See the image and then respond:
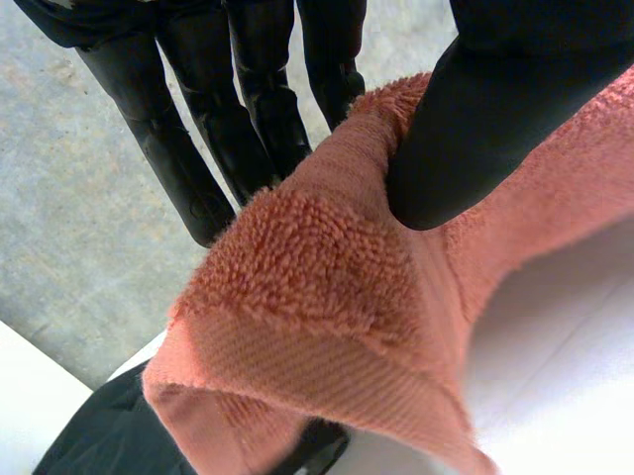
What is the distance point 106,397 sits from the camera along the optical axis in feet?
1.462

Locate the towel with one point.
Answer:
(317, 298)

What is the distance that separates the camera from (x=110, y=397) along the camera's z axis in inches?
17.52
